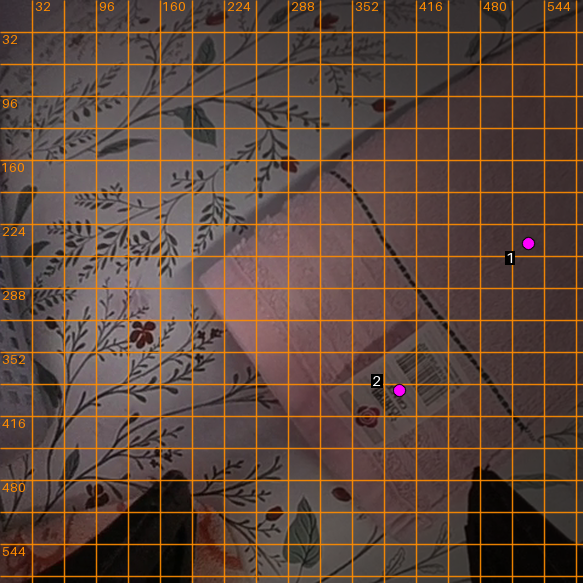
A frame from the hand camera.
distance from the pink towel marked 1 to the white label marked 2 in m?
0.088 m.
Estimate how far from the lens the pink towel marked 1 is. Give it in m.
0.171 m.
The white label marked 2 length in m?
0.053 m.
